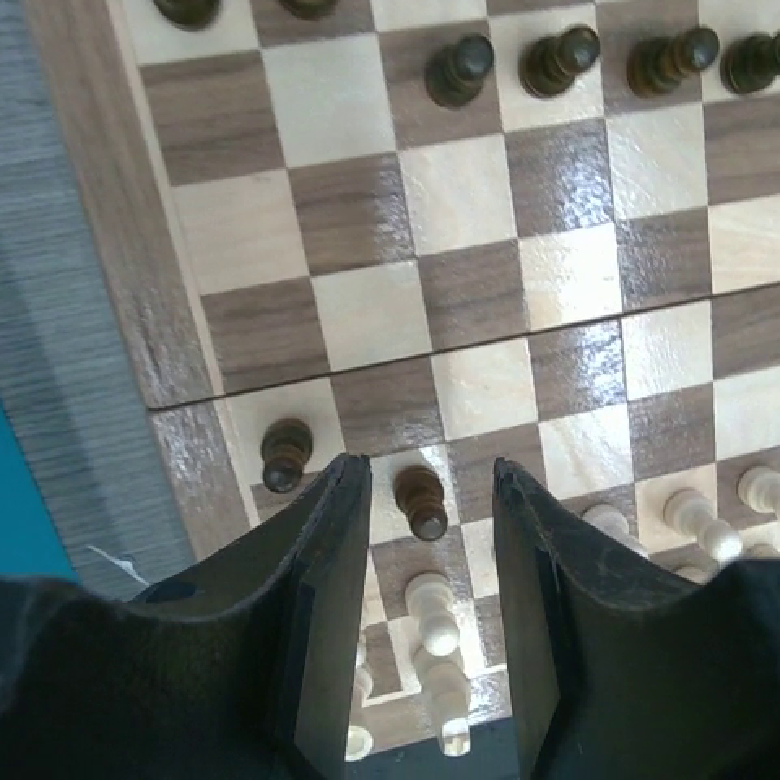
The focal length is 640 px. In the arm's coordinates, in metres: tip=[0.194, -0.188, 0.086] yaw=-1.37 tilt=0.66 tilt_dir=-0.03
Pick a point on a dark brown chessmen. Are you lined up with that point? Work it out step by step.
Dark brown chessmen: at (418, 488)
Where the gripper would land if lowered vertically: (402, 416)
Offset right in the image ≈ 0.004 m
Offset up in the image ≈ -0.021 m
Image right, in the arm's axes = (cos(yaw), sin(yaw)) = (cos(-1.37), sin(-1.37)) = (0.199, -0.980)
Image up, in the arm's axes = (-sin(yaw), cos(yaw)) = (0.980, 0.199)
Move = offset right * image right + offset up * image up = 0.004 * (0.199, -0.980) + (-0.021) * (0.980, 0.199) = (-0.020, -0.008) m
Target = tip + move = (0.194, -0.188) + (-0.020, -0.008) = (0.174, -0.196) m
Distance to move = sqrt((-0.020)^2 + (-0.008)^2) = 0.022 m
Lined up (within 0.02 m)? 0.022 >= 0.02, so no
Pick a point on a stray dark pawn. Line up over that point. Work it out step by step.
Stray dark pawn: at (761, 57)
Where the gripper would land if lowered vertically: (402, 416)
Offset right in the image ≈ 0.097 m
Offset up in the image ≈ 0.101 m
Image right, in the arm's axes = (cos(yaw), sin(yaw)) = (cos(-1.37), sin(-1.37)) = (0.199, -0.980)
Image up, in the arm's axes = (-sin(yaw), cos(yaw)) = (0.980, 0.199)
Move = offset right * image right + offset up * image up = 0.097 * (0.199, -0.980) + 0.101 * (0.980, 0.199) = (0.118, -0.075) m
Target = tip + move = (0.194, -0.188) + (0.118, -0.075) = (0.312, -0.263) m
Distance to move = sqrt(0.118^2 + (-0.075)^2) = 0.140 m
Lined up before moving (within 0.02 m)? 0.140 >= 0.02, so no
